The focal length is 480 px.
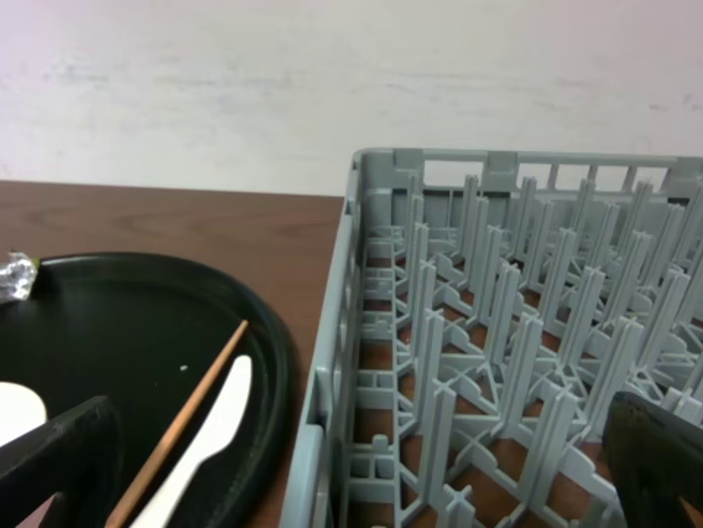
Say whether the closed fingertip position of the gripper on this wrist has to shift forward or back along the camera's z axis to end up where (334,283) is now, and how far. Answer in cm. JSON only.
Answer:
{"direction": "forward", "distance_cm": 17.4}

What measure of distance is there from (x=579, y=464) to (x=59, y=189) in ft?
2.238

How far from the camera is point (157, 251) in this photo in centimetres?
50.4

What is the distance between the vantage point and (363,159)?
0.463 metres

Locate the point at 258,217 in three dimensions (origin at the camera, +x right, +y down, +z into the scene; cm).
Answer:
(-11.1, -5.5, 57.2)

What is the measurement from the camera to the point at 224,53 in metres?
0.557

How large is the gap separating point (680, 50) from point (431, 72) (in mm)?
266

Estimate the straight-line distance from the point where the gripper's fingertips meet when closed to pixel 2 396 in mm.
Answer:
201

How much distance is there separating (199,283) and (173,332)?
2.33 inches

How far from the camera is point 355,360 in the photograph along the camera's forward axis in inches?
12.51

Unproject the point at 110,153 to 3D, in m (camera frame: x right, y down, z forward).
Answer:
(-0.321, -0.147, 0.638)

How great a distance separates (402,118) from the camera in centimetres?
56.7

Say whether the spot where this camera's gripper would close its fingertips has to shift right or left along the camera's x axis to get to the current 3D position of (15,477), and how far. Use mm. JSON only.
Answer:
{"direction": "left", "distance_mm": 49}

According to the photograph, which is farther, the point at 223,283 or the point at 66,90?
the point at 66,90

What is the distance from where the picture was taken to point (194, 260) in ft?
1.594

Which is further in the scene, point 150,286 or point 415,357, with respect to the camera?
point 150,286

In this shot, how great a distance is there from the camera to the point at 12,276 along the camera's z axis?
0.412 m

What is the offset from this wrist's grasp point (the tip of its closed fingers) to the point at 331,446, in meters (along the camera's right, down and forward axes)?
(-0.010, 0.043, 0.107)

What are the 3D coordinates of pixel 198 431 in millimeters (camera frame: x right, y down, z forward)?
(-94, 103, 294)

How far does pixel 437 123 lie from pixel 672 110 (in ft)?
0.871

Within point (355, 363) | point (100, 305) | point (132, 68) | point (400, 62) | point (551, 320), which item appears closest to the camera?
point (355, 363)

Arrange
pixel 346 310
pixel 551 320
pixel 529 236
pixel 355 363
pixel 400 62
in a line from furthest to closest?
pixel 400 62
pixel 529 236
pixel 551 320
pixel 355 363
pixel 346 310

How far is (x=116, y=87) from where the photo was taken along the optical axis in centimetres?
59.3

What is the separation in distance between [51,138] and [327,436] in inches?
25.13

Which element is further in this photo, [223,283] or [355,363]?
[223,283]

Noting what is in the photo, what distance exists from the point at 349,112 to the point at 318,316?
28.1cm

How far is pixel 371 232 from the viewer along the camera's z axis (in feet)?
1.570
